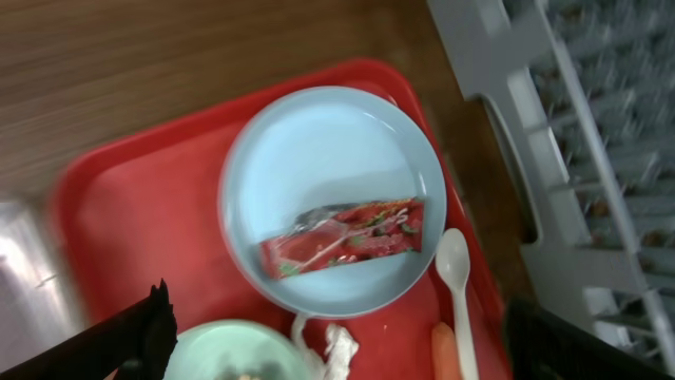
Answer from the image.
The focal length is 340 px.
[request] how wide is the red candy wrapper near (350,232), more than 12 centimetres? (Y/N)
[reply] N
[request] real length of the red candy wrapper near (350,232)? Use cm.
[reply] 14.0
[request] If I drew a straight line from the red candy wrapper near (350,232) to the orange carrot near (444,343), how long would it be? Use cm.
[reply] 12.5
[request] Give me the depth of the red candy wrapper near (350,232). Use cm.
[reply] 28.8
